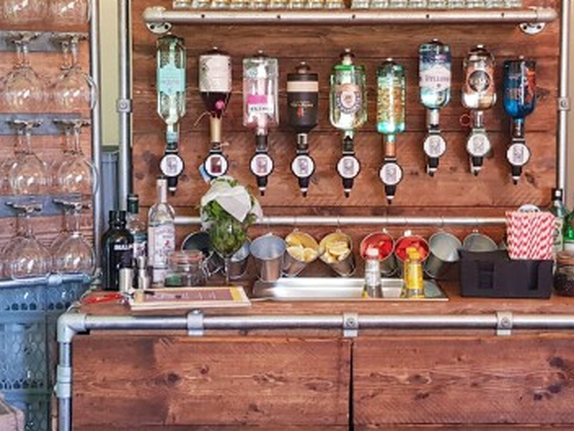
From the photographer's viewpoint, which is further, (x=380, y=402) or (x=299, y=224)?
(x=299, y=224)

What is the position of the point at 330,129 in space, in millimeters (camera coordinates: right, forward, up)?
(132, 3104, 262)

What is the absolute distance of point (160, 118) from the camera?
3078mm

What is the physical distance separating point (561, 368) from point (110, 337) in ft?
3.82

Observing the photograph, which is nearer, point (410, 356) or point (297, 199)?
point (410, 356)

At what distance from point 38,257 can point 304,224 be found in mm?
786

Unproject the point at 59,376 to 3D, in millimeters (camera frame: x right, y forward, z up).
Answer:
(-578, 2632, -409)

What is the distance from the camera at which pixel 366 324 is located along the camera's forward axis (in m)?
2.63

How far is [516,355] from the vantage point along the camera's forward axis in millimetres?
2591

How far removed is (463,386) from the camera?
8.54 feet

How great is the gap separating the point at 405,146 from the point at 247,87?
0.52m

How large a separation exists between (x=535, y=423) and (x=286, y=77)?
4.09 feet

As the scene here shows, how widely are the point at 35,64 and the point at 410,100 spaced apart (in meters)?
1.12

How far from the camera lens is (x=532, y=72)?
294 centimetres

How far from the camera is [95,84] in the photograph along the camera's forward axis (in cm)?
300

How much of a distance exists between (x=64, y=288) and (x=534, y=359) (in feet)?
4.61

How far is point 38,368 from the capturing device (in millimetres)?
3077

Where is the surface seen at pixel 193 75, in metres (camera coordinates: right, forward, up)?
(-0.28, 3.09, 0.42)

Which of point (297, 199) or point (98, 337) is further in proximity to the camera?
point (297, 199)

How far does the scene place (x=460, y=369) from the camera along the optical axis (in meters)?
2.60

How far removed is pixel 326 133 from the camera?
3.11 meters
